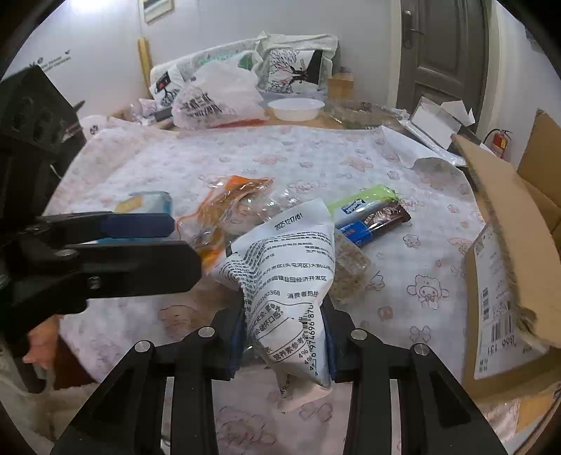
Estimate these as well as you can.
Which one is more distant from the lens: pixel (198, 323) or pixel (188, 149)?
Pixel (188, 149) is farther.
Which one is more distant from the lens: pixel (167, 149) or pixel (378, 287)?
Pixel (167, 149) is farther.
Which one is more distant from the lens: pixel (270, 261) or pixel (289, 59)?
Pixel (289, 59) is farther.
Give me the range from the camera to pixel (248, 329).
3.6 in from the camera.
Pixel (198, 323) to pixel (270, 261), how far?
My estimate is 3.7 in.
